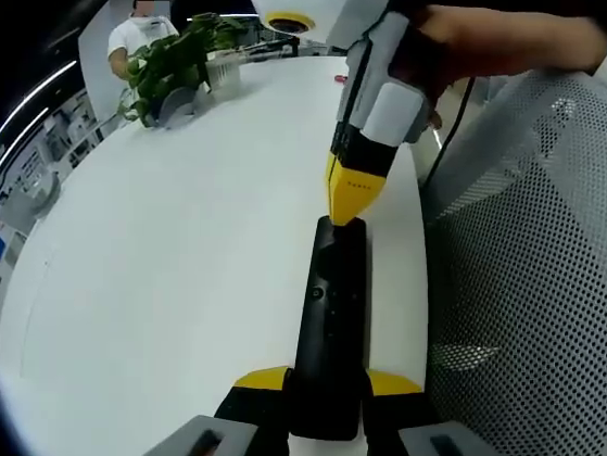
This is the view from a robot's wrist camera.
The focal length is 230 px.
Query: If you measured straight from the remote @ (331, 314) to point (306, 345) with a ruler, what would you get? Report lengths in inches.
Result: ~0.9 inches.
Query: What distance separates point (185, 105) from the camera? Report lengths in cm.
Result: ~42.9 centimetres.
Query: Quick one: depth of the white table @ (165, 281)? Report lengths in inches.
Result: ~6.7 inches.
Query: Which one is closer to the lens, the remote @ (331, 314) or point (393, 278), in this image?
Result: The remote @ (331, 314).
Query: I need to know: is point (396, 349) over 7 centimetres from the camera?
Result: Yes.
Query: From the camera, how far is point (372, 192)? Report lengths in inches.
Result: ~5.1 inches.
